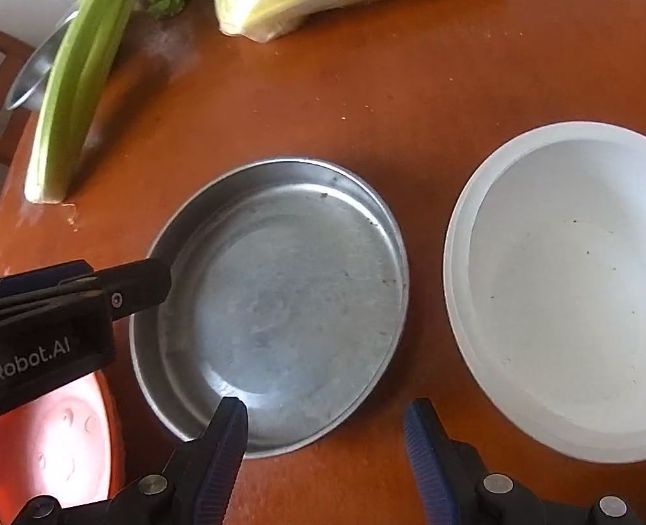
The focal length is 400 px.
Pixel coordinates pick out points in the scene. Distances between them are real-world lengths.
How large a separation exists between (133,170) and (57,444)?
0.646ft

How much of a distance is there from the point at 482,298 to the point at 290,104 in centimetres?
17.7

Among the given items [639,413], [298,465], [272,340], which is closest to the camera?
[639,413]

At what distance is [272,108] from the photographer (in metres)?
0.236

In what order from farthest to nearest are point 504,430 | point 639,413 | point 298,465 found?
point 298,465
point 504,430
point 639,413

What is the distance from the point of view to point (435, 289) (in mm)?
163

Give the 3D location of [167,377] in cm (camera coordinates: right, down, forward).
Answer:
(-7.8, 5.6, 18.3)

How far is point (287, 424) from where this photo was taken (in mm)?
160

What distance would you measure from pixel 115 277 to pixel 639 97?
27.3 cm

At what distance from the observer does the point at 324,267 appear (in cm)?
18.3

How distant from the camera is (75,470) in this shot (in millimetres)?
181

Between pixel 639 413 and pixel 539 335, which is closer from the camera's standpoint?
pixel 639 413

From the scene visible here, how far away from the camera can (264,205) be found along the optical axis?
0.674 feet

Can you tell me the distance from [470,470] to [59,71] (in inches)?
14.19

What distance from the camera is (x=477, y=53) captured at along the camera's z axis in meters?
0.201

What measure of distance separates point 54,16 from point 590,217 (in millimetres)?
1267

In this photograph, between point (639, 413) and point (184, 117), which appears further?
point (184, 117)

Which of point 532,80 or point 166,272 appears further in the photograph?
point 532,80

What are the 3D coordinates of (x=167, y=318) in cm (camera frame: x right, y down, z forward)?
(-8.3, 2.8, 19.9)

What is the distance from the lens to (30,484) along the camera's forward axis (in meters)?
0.185

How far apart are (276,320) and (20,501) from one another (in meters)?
0.229

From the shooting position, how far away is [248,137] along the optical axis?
0.763 feet

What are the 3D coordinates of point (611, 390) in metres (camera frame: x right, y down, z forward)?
(0.111, 0.046, 0.117)
